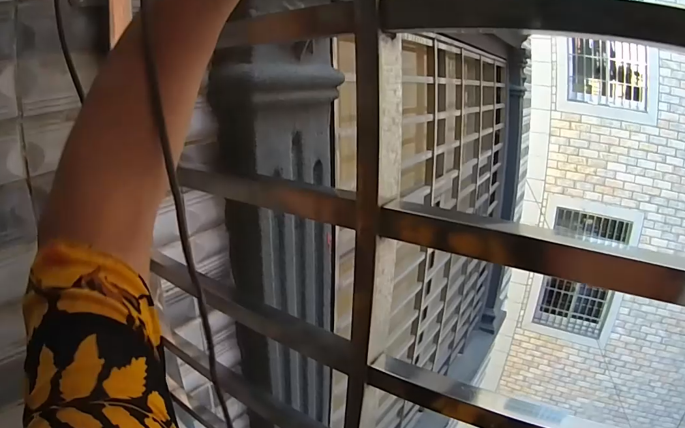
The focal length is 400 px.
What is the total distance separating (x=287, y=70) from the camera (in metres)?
0.506

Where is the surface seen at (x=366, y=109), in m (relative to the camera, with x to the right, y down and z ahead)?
(0.014, -0.056, 0.213)

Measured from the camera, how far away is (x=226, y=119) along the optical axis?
516 millimetres

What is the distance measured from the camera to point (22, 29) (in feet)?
0.928

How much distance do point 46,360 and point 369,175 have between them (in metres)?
0.199

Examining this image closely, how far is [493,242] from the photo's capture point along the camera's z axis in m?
0.198

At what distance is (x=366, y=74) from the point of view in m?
0.206

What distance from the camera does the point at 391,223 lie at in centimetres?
22.8

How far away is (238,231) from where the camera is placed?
58.0 centimetres

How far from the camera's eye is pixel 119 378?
15.7 cm

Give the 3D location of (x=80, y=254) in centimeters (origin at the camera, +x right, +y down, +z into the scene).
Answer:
(-13.8, 2.3, 18.0)

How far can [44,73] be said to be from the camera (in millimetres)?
313

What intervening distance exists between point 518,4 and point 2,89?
0.436 meters

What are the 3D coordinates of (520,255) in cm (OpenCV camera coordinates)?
(9.1, 2.1, 18.9)
